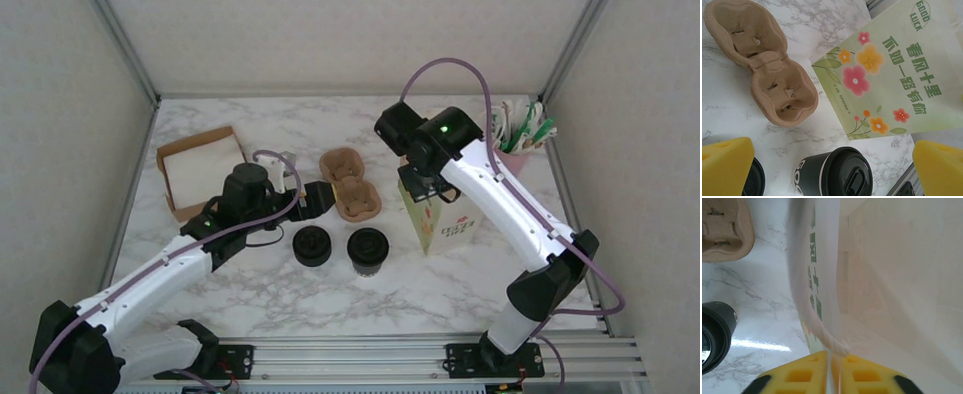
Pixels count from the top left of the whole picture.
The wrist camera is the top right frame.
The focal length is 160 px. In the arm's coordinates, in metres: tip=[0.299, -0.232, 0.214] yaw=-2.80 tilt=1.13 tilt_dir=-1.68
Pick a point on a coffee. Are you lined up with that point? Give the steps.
Coffee: pixel (838, 176)
Where the gripper would land, going straight down: (740, 159)
Gap right in the image: about 0.083 m
Gap up in the image: about -0.019 m
Image right, in the arm's axes = (cos(yaw), sin(yaw)) = (cos(-2.80), sin(-2.80)) = (-0.942, -0.335)
Image up, in the arm's axes = (-sin(yaw), cos(yaw)) = (0.335, -0.942)
Move = gap right * image right + gap up * image up = 0.083 * (-0.942, -0.335) + (-0.019) * (0.335, -0.942) = (-0.085, -0.010) m
New position = tip + move = (0.299, -0.232) + (-0.085, -0.010) = (0.214, -0.242) m
Length of the move = sqrt((-0.085)^2 + (-0.010)^2) = 0.086 m
Lined up (within 0.02 m)? 0.086 >= 0.02, so no
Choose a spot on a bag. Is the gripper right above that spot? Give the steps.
Bag: pixel (893, 69)
Where the gripper would land, going straight down: (740, 159)
Gap right in the image: about 0.152 m
Gap up in the image: about 0.138 m
Image right, in the arm's axes = (cos(yaw), sin(yaw)) = (cos(-2.80), sin(-2.80)) = (-0.942, -0.335)
Image up, in the arm's axes = (-sin(yaw), cos(yaw)) = (0.335, -0.942)
Move = gap right * image right + gap up * image up = 0.152 * (-0.942, -0.335) + 0.138 * (0.335, -0.942) = (-0.097, -0.181) m
New position = tip + move = (0.299, -0.232) + (-0.097, -0.181) = (0.202, -0.413) m
Length of the move = sqrt((-0.097)^2 + (-0.181)^2) = 0.205 m
Lined up (within 0.02 m)? 0.205 >= 0.02, so no
